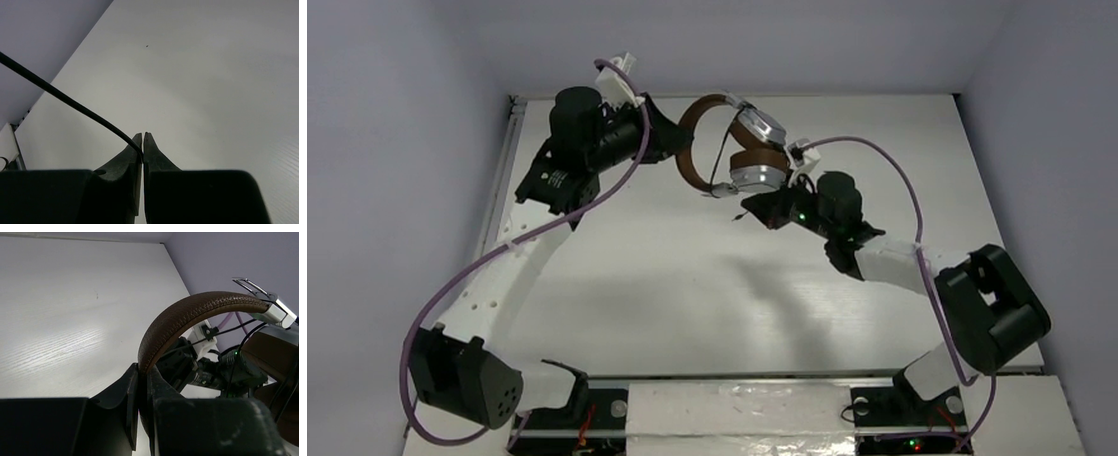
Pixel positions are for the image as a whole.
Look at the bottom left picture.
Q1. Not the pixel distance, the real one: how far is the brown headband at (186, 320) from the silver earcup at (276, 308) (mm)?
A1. Around 74 millimeters, point to point.

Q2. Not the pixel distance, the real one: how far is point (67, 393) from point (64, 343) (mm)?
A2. Around 117 millimeters, point to point.

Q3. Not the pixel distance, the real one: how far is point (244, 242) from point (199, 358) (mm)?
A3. Around 551 millimeters, point to point.

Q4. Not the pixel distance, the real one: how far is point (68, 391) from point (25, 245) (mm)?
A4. Around 377 millimeters, point to point.

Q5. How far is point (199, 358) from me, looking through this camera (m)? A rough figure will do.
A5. Close to 0.33 meters.

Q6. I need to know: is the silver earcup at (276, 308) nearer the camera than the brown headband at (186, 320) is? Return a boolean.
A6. false

